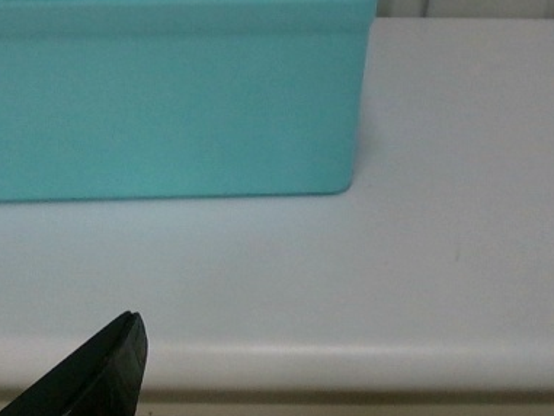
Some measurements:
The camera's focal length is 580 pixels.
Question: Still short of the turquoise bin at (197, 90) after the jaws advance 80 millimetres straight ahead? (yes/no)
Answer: yes

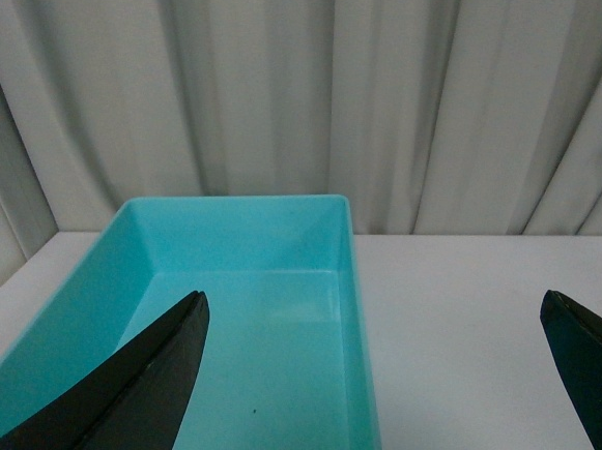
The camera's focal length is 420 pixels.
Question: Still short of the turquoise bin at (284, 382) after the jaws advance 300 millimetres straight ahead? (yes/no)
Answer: no

